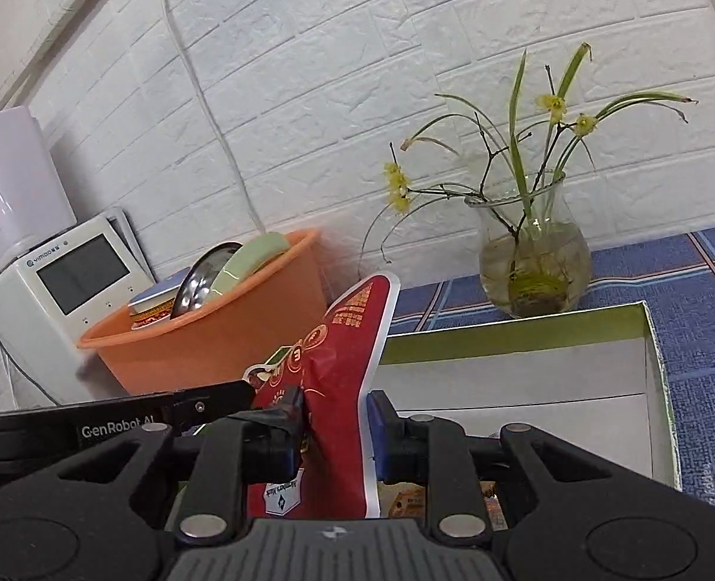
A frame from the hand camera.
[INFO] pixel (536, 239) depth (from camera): 36.8 cm.
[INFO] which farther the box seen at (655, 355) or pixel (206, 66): Pixel (206, 66).
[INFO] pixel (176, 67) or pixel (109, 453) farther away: Pixel (176, 67).
